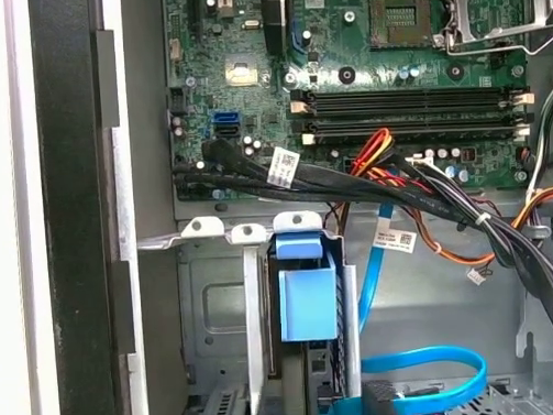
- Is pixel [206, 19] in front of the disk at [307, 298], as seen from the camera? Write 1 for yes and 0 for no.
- 0
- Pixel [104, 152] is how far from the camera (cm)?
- about 14.7 centimeters
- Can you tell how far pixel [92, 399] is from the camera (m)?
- about 0.142 meters
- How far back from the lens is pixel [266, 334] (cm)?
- about 16.4 centimeters
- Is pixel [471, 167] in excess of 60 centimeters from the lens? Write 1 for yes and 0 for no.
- 0
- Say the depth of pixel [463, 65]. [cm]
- about 29.8 centimeters
